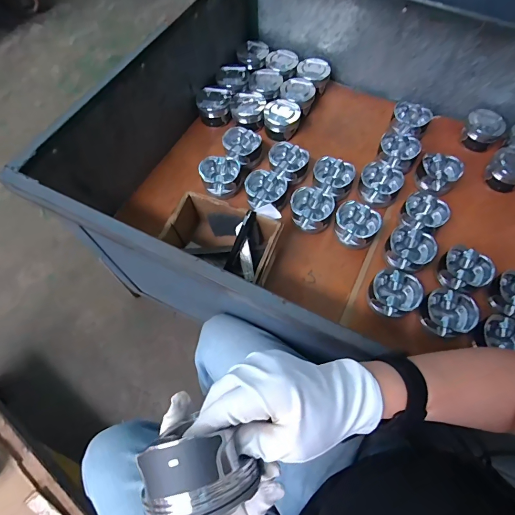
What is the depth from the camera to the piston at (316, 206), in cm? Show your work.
Edges: (313, 187), (313, 233)
Physical size across the view ≈ 9.4 cm
Size in the image = 233 - 187 = 46 px
Focal length ≈ 340 px
Depth = focal length * physical size / size in the image = 340 * 9.4 / 46 = 69.5 cm
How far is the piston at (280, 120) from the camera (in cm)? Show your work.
Edges: (280, 98), (280, 141)
Physical size across the view ≈ 10.0 cm
Size in the image = 141 - 98 = 43 px
Depth = focal length * physical size / size in the image = 340 * 10.0 / 43 = 79.1 cm
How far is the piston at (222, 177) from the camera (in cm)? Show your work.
Edges: (198, 170), (241, 170)
Physical size across the view ≈ 9.4 cm
Size in the image = 241 - 198 = 43 px
Depth = focal length * physical size / size in the image = 340 * 9.4 / 43 = 74.3 cm
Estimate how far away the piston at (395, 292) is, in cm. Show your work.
Edges: (367, 292), (424, 292)
Physical size across the view ≈ 10.1 cm
Size in the image = 424 - 367 = 57 px
Depth = focal length * physical size / size in the image = 340 * 10.1 / 57 = 60.2 cm
